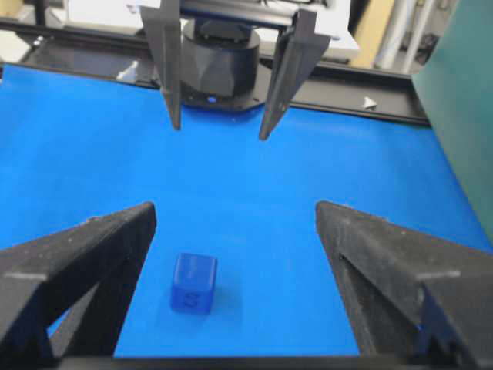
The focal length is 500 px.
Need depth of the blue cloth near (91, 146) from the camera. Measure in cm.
Roughly 63.0 cm.

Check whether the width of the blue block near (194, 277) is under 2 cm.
no

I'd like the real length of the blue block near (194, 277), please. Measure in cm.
5.2 cm.

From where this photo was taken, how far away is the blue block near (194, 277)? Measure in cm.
Depth: 43.4 cm.

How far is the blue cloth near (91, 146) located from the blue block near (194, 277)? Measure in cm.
Around 27.9 cm, point to point.

